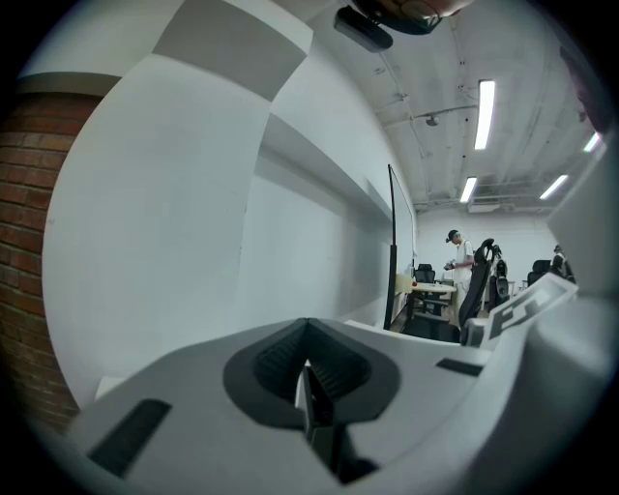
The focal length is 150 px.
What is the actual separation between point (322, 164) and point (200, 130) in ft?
1.715

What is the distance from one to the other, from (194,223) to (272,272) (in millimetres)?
358

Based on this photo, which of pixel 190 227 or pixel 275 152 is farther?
pixel 275 152

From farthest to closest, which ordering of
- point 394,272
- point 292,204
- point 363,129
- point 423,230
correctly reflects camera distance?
point 423,230, point 363,129, point 394,272, point 292,204

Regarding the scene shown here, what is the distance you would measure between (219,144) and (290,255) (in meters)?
0.463

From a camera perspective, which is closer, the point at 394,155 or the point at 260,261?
the point at 260,261

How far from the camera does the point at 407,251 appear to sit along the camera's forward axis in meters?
1.181

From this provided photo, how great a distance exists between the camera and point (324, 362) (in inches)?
3.19

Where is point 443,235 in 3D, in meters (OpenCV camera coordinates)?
(4.191, -0.397, 3.591)

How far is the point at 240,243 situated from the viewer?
0.286m

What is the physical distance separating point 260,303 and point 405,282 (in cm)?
74.7

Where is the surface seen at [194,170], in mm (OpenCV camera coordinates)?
(-215, -147, 216)

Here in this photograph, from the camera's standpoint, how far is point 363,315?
1.180 meters

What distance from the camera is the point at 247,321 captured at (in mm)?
467

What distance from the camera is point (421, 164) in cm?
224.3

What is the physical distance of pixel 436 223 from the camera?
12.301 ft

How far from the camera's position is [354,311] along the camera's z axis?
1055 mm
